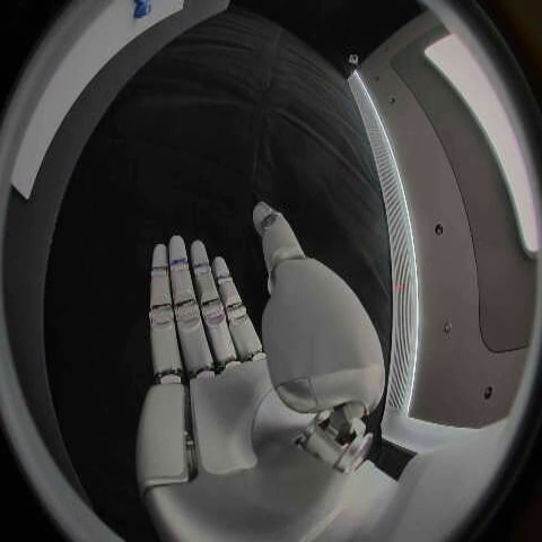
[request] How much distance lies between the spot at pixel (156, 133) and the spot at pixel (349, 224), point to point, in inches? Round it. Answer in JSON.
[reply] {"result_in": 42}
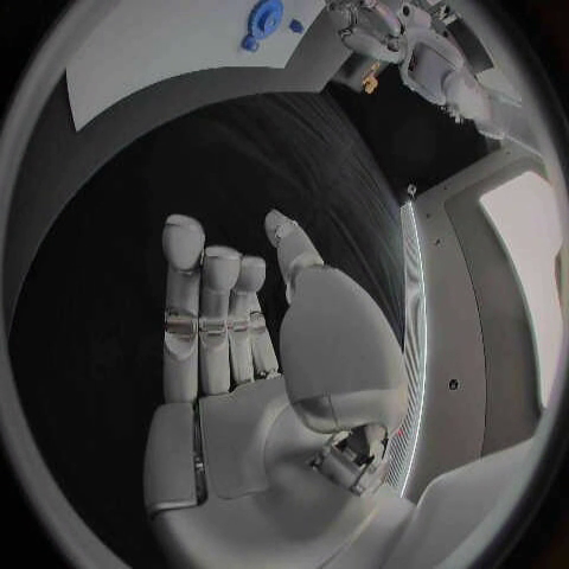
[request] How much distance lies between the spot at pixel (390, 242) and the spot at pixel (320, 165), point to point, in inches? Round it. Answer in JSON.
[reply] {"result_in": 44}
